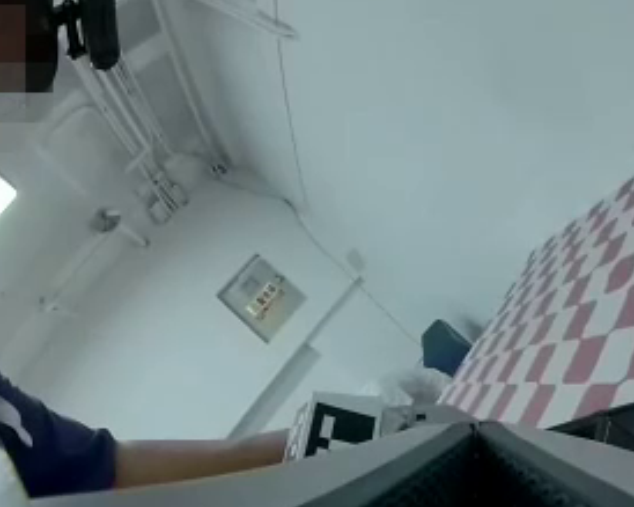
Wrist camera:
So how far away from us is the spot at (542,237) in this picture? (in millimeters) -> 1035 millimeters.
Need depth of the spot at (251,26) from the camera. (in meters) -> 1.530 meters.
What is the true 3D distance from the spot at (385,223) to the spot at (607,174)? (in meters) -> 1.265 meters.
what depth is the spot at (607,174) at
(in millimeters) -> 667 millimeters.
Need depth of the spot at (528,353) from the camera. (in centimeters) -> 59.1 centimeters.
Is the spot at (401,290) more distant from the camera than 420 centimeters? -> No.
